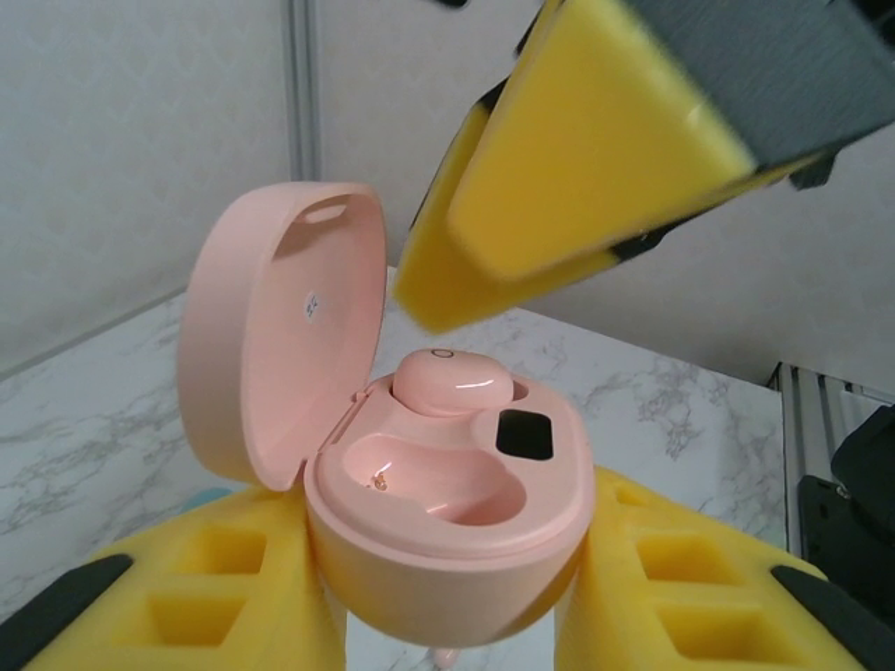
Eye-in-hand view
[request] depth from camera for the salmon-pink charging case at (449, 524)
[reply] The depth is 0.064 m.
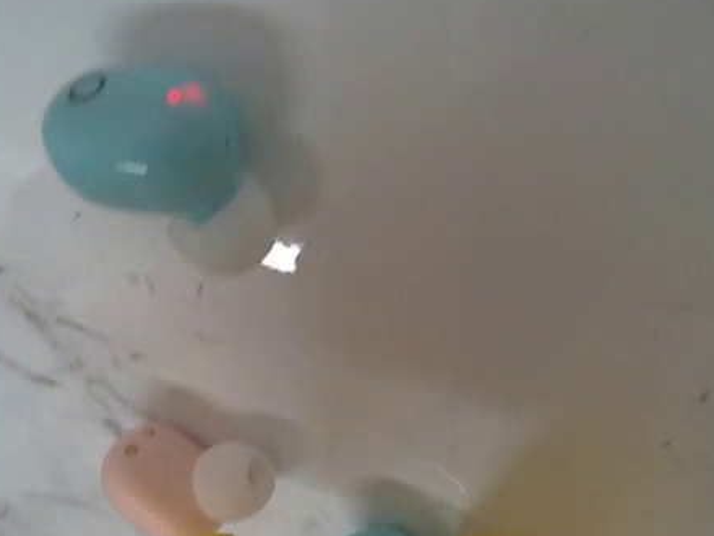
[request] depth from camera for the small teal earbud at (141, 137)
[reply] The depth is 0.062 m.
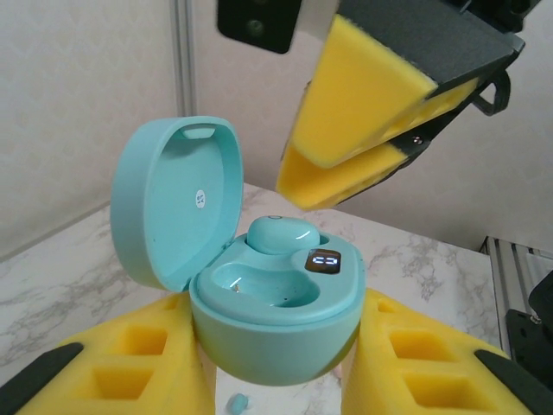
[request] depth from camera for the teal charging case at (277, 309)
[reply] The depth is 0.064 m.
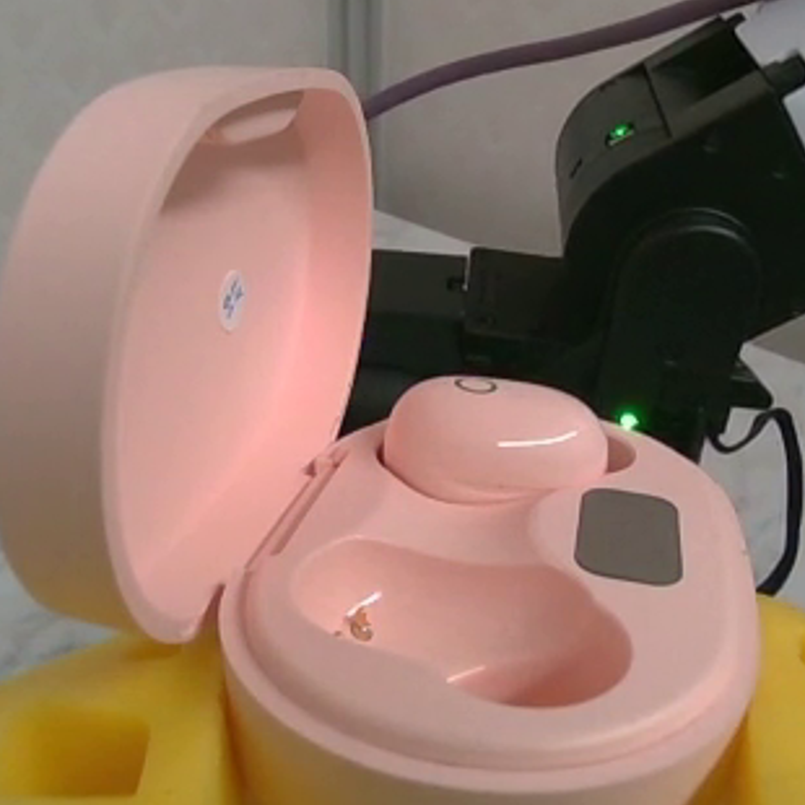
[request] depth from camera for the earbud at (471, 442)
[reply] The depth is 0.091 m.
